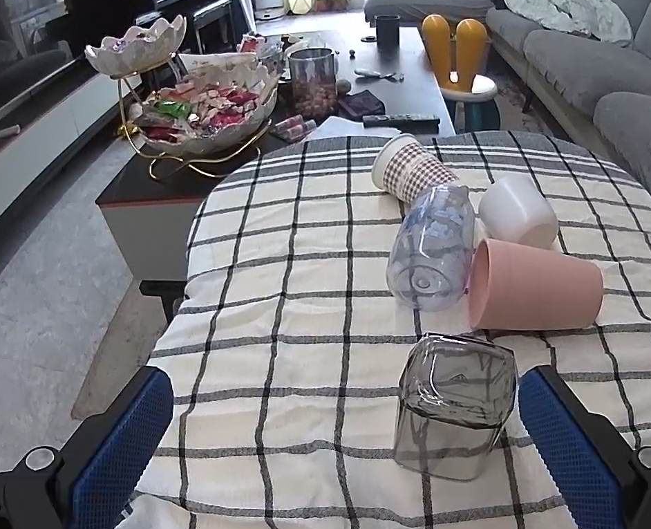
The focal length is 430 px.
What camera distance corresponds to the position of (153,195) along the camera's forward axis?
2.408 feet

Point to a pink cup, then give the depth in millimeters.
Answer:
(534, 285), 298 millimeters

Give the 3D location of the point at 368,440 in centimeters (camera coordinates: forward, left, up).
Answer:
(28.6, -2.9, -12.6)

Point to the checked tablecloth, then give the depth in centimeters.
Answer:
(282, 306), 38.7 centimeters

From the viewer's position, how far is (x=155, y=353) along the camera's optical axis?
36.1cm

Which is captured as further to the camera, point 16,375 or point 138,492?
point 16,375

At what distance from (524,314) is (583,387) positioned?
3.24 inches

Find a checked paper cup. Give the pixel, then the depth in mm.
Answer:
[410,175], 437 mm

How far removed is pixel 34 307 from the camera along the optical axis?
1.137m

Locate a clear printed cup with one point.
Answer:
[430, 251]

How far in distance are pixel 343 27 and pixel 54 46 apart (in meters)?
2.532

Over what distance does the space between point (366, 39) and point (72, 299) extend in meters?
1.352

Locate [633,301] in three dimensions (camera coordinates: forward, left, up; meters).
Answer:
(0.338, -0.302, -0.040)

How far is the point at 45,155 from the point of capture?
1.478m

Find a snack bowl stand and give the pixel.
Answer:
(206, 106)

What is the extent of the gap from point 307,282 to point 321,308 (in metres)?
0.037

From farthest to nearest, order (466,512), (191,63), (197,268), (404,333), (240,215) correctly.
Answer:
1. (191,63)
2. (240,215)
3. (197,268)
4. (404,333)
5. (466,512)

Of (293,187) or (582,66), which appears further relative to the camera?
(582,66)

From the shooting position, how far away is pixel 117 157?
184.8 centimetres

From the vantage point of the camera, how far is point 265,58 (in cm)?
108.6

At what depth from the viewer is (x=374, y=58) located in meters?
1.231

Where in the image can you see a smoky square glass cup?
(451, 413)

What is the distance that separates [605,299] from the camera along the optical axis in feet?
1.137
